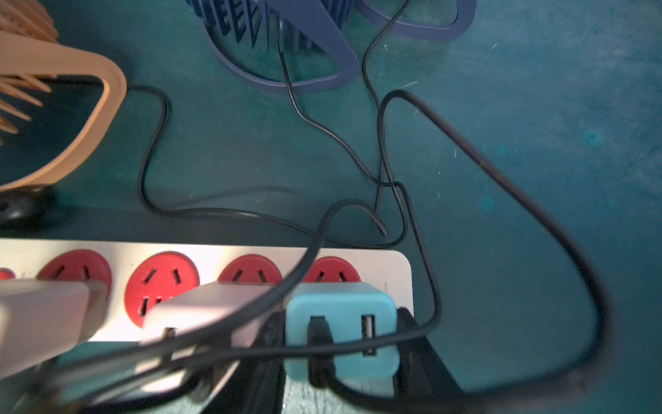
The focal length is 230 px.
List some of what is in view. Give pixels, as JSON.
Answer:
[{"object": "blue plug", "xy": [340, 304]}]

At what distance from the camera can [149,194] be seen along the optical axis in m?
0.156

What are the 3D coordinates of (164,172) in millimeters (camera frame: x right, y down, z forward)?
(-114, -15, 160)

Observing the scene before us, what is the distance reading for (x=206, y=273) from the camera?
13.5cm

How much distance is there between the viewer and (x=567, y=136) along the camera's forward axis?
19.5 centimetres

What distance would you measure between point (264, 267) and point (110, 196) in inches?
4.59

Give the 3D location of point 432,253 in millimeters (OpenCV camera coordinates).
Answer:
(73, 39, 166)

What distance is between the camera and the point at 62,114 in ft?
0.523

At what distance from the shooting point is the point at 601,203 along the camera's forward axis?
18.5 cm

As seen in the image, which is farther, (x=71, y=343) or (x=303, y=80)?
(x=303, y=80)

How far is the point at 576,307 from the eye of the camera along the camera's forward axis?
16.8 cm

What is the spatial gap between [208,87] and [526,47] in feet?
0.906

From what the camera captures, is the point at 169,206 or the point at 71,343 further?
the point at 169,206

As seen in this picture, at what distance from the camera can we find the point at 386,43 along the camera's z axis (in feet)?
0.644

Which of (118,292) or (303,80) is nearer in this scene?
(118,292)

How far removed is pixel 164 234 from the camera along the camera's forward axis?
152 mm

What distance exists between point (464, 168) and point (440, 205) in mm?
36

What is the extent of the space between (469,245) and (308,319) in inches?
5.63
